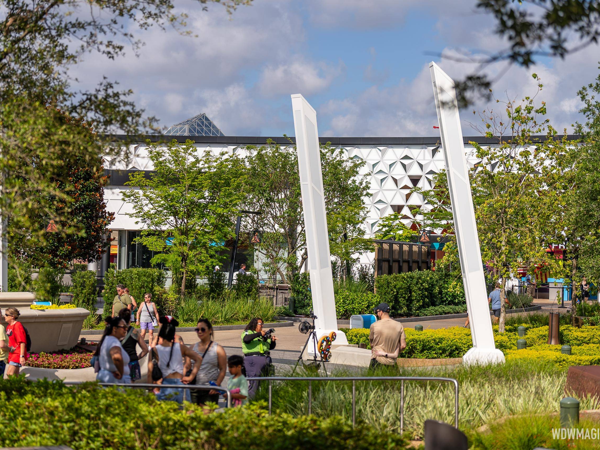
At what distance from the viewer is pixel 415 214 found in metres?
41.1

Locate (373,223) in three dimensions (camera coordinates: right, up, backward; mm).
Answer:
(5188, 102, -46861)

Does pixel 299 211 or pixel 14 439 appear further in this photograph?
pixel 299 211

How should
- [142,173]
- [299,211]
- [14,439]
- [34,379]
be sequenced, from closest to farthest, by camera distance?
[14,439] < [34,379] < [142,173] < [299,211]

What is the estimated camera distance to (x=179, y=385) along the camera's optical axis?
7.18 meters

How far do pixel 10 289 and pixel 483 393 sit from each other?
1982 centimetres

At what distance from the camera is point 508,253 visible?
1817cm

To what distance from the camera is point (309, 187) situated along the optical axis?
1562 centimetres

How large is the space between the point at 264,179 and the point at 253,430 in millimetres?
27802

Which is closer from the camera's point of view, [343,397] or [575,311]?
[343,397]

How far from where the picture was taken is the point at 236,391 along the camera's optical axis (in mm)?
7869

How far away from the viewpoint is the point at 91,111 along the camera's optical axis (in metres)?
7.12

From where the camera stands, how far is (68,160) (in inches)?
308

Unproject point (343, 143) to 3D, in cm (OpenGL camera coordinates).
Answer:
(302, 575, -4680)

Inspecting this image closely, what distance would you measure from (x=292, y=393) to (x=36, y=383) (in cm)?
312

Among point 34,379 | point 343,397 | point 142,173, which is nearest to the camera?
point 343,397

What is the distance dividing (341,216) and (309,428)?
79.7 ft

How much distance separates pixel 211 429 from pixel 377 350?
5462 mm

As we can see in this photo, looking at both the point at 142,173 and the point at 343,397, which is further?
the point at 142,173

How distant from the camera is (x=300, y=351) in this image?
1716 centimetres

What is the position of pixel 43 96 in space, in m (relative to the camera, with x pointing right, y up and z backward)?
(-2.66, 1.34, -6.94)

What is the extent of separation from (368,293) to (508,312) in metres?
8.97

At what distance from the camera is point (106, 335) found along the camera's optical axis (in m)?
8.23
